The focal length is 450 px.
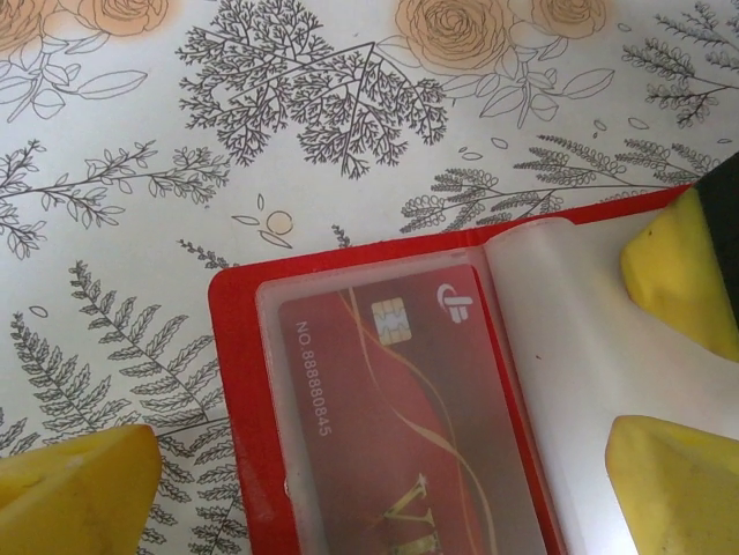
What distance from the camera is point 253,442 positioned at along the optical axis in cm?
10.8

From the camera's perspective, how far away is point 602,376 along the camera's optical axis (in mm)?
111

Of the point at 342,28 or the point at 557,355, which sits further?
the point at 342,28

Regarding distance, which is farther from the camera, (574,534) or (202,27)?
(202,27)

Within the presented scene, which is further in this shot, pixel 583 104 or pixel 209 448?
pixel 583 104

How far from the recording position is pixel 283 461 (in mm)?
106

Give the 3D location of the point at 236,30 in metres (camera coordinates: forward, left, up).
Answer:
(0.143, 0.044, 0.079)

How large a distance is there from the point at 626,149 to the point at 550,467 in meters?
0.101

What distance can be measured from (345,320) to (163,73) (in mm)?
97

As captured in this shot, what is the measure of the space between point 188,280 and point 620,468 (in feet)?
0.371

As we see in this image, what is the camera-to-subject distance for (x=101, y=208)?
0.417 feet

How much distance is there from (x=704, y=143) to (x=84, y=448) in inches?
7.42

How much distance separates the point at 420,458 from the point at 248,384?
4.6 cm

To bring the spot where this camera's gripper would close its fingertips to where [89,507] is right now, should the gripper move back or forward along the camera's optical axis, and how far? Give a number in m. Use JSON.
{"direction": "back", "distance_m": 0.020}

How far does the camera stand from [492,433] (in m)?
0.113

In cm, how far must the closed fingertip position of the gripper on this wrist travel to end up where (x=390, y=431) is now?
1.5

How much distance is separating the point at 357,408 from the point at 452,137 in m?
0.086

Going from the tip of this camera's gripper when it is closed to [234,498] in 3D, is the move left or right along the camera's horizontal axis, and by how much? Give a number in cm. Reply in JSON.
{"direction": "left", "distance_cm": 3.7}

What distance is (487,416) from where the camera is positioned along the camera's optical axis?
0.372 feet

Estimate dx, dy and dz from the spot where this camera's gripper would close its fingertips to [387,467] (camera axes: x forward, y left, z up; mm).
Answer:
(13, -2, -11)

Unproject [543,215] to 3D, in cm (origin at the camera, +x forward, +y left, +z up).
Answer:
(13.4, -5.1, 1.9)

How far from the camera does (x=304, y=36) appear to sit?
14.4cm

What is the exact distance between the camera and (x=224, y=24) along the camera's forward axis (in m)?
0.143

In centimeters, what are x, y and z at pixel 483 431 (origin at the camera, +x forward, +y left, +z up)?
(11.2, -2.7, -3.8)

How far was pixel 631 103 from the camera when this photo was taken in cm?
14.7
